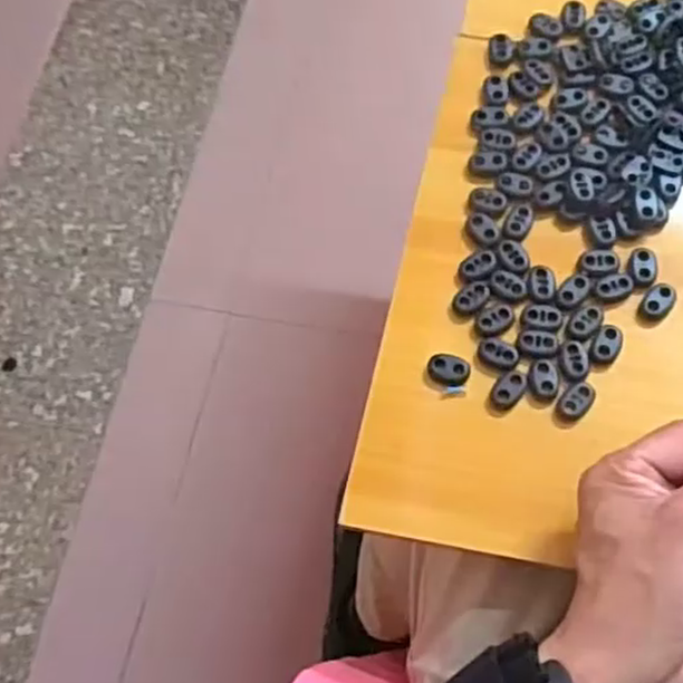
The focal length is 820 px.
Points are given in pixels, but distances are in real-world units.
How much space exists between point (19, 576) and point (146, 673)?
0.586 feet

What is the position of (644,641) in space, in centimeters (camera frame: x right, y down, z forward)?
(11.2, 11.1, 28.7)

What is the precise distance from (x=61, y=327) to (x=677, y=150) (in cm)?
81.1

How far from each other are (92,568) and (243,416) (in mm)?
226

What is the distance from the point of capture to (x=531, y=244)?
0.436 metres

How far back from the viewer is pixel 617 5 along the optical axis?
1.590ft

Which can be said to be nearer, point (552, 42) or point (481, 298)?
point (481, 298)

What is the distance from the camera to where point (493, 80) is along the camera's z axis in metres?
0.479

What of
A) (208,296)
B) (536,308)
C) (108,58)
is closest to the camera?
(536,308)

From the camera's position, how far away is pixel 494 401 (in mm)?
408

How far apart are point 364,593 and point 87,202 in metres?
0.680

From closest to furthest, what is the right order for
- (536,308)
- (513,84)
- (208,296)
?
(536,308), (513,84), (208,296)

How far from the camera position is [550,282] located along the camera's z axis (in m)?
0.425

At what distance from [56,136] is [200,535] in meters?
0.590

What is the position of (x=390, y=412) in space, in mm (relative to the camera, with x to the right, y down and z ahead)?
(27, 37, 417)

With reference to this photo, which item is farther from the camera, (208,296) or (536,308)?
(208,296)

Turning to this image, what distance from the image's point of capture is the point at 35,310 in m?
1.071

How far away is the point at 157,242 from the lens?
3.539 ft

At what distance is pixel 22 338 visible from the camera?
1.059m

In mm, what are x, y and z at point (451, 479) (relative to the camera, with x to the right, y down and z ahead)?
(56, 69, 402)

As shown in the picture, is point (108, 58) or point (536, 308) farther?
point (108, 58)

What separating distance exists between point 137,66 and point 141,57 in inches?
0.57

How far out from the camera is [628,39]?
0.472 metres
